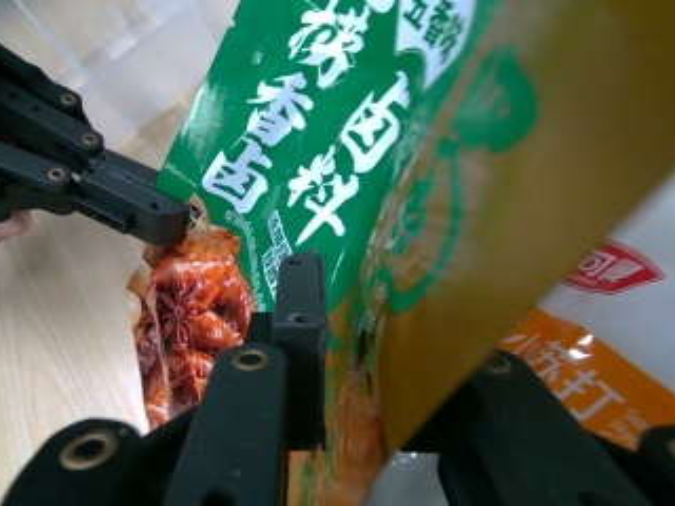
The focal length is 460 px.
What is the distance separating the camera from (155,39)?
0.839 ft

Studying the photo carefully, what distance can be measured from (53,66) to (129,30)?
67 millimetres

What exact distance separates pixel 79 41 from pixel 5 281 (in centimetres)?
20.4

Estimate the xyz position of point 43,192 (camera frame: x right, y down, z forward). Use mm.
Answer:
(-106, -22, 156)

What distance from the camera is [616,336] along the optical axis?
0.140m

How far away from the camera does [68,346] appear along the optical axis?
0.758 ft

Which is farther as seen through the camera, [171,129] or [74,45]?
[74,45]

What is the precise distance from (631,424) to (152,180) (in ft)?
0.587

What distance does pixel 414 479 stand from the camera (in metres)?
0.122

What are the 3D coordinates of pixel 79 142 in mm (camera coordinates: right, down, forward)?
(-103, -44, 174)

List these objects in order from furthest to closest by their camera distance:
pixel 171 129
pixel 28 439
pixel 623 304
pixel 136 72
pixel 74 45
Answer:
pixel 74 45, pixel 171 129, pixel 136 72, pixel 28 439, pixel 623 304

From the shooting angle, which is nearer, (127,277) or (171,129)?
(127,277)

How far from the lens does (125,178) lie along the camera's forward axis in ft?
0.566

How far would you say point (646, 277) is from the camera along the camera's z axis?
0.152 metres

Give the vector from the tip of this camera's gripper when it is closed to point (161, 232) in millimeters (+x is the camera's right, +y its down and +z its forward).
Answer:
(-68, -14, 61)

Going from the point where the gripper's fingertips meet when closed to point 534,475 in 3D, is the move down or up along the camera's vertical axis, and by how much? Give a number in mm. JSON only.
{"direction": "down", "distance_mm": 17}

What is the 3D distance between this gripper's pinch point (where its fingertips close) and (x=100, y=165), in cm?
11.8

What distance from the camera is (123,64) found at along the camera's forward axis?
252mm

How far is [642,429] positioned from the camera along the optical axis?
12.3cm

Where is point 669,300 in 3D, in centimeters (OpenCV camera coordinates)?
(9.7, 1.4, 14.2)

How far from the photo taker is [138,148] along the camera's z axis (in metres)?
0.291

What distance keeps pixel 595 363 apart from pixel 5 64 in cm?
23.9

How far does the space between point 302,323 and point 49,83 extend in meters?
0.178

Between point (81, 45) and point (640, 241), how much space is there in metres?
0.394

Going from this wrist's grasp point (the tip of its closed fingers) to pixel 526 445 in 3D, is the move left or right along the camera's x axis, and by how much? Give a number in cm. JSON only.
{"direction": "right", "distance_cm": 2.2}

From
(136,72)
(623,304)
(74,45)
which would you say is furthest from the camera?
(74,45)

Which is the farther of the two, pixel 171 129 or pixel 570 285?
pixel 171 129
